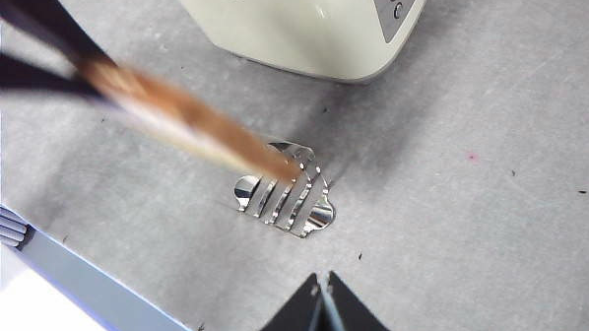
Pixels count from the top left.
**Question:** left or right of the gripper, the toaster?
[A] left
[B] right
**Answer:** B

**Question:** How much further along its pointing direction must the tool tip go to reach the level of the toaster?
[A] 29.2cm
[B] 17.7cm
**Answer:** A

